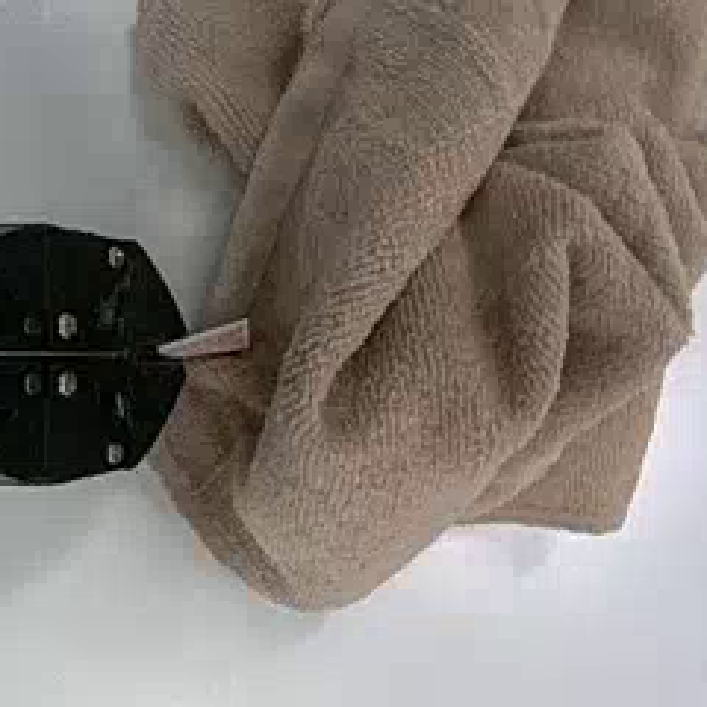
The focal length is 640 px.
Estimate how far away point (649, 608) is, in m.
0.328
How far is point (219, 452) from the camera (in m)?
0.196
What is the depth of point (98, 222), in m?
0.187
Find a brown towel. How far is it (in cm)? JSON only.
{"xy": [493, 213], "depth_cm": 17.6}
